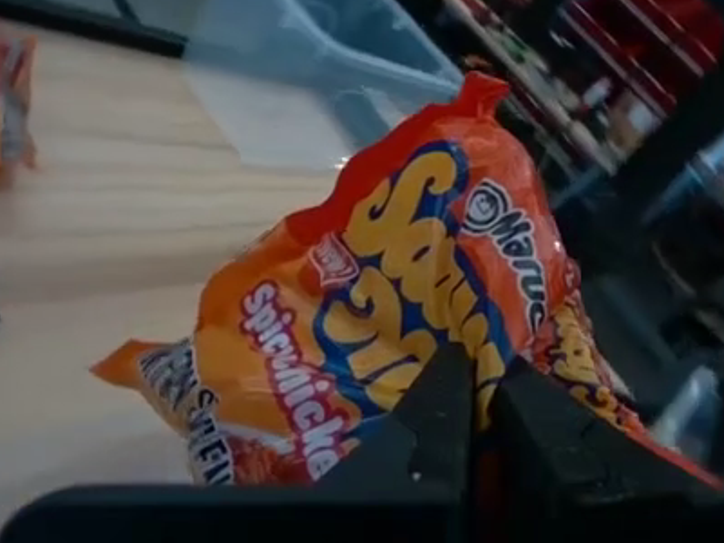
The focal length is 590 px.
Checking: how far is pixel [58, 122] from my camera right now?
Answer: Pixel [58, 122] sits about 458 mm away.
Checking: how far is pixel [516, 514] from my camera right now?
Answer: Pixel [516, 514] sits about 76 mm away.
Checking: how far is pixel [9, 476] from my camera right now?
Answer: Pixel [9, 476] sits about 286 mm away.
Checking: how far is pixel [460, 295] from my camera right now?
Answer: Pixel [460, 295] sits about 101 mm away.
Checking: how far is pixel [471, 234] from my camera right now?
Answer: Pixel [471, 234] sits about 103 mm away.
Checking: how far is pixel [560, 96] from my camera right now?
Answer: Pixel [560, 96] sits about 3013 mm away.
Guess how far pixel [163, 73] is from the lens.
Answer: Roughly 587 mm.
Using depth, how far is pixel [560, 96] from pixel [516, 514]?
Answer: Somewhere around 3258 mm.
